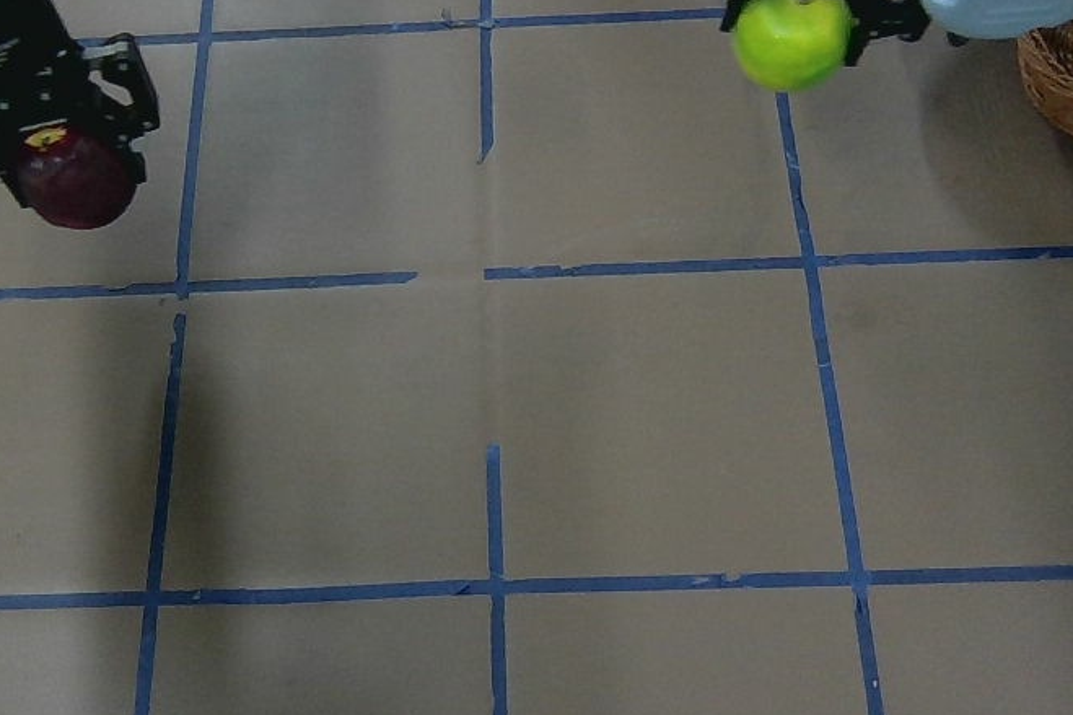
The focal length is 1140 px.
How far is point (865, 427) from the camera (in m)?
0.82
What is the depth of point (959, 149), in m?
0.91
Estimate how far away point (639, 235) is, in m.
0.89
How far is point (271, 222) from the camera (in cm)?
91.3
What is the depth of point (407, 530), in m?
0.80
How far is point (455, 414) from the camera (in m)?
0.84
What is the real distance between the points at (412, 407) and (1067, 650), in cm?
47.0
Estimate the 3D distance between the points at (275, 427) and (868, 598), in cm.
43.3
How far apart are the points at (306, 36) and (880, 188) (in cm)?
49.4
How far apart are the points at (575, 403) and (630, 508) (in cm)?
8.7
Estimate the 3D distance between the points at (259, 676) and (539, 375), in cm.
28.8
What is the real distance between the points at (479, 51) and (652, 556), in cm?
44.8
